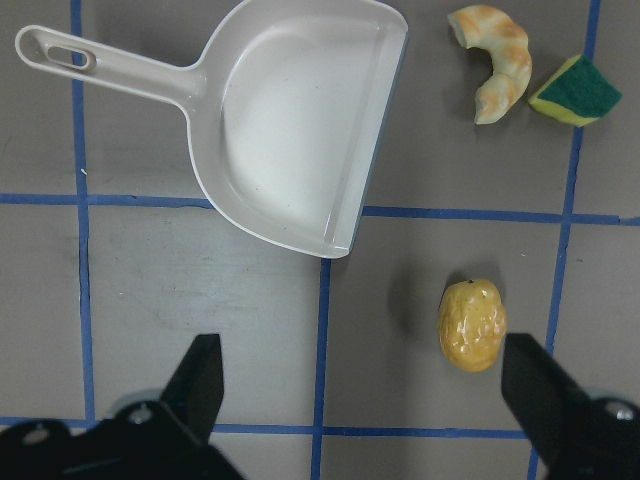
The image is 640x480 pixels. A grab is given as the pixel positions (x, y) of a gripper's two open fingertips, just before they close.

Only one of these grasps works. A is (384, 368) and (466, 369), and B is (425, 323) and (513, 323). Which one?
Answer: B

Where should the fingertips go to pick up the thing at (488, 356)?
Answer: [[428, 322], [509, 319]]

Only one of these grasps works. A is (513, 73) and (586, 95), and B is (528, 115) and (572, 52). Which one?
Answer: B

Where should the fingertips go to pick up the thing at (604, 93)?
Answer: [[534, 72], [602, 131]]

